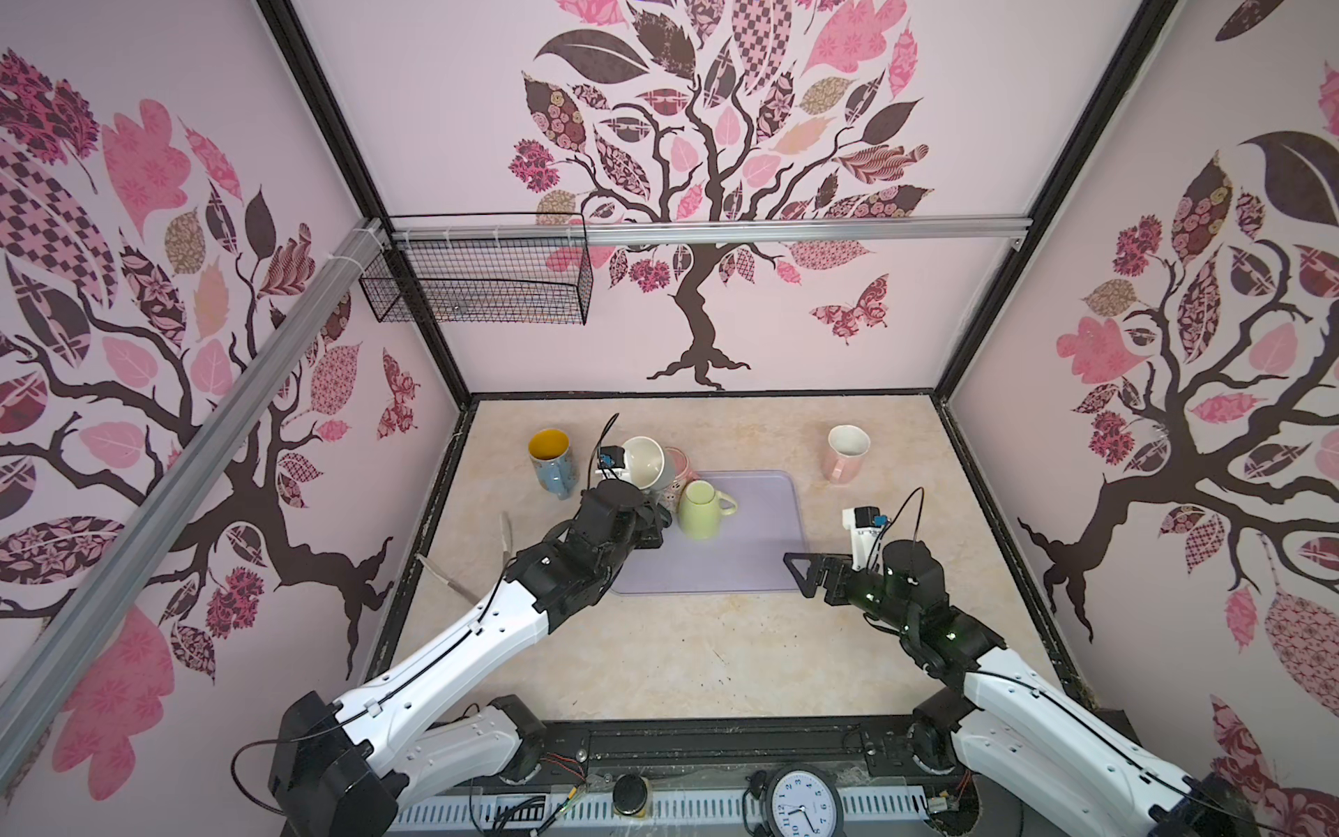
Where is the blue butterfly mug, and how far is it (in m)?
(554, 464), 0.984 m
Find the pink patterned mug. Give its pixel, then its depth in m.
(842, 458), 0.987 m
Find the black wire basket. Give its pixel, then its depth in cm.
(487, 268), 96.4 cm
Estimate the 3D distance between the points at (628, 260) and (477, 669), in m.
0.79
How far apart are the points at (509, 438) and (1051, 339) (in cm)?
110.5
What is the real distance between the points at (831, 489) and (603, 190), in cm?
72.9
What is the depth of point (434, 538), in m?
1.00
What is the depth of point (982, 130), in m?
0.85
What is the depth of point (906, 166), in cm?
87.2
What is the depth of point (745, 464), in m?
1.11
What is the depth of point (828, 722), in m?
0.79
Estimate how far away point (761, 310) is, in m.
1.12
